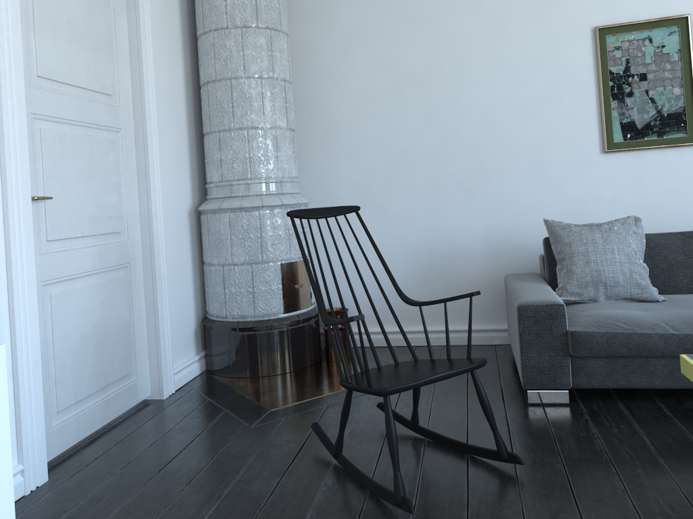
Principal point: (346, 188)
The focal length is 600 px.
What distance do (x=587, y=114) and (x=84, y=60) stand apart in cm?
299

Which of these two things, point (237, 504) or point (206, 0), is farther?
point (206, 0)

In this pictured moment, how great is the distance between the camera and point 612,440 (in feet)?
7.79

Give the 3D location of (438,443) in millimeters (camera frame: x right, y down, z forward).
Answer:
(382, 1055, 2461)

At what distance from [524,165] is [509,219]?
1.20 feet

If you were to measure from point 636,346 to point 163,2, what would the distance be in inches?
126

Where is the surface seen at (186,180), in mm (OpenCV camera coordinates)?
(-1012, -49, 3768)

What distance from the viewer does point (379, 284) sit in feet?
8.69

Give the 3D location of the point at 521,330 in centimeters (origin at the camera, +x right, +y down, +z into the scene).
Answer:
(83, 67, 282)

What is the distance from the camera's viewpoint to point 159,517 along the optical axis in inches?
79.5

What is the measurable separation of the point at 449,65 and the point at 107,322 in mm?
2629

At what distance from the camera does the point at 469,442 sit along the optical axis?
8.06 feet

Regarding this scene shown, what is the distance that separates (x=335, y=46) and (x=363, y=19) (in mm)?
270

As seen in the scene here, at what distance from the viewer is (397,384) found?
6.66ft

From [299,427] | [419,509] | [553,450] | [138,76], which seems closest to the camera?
[419,509]

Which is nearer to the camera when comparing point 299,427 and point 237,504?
point 237,504

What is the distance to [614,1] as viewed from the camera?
3.81 meters

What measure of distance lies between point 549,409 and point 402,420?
27.9 inches

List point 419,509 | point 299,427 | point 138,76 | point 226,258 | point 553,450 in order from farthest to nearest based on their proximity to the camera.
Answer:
point 226,258 > point 138,76 > point 299,427 > point 553,450 > point 419,509

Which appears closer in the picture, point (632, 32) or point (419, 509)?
point (419, 509)

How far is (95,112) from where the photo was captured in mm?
2975

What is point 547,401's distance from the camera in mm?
2806

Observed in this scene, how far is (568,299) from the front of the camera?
3201mm
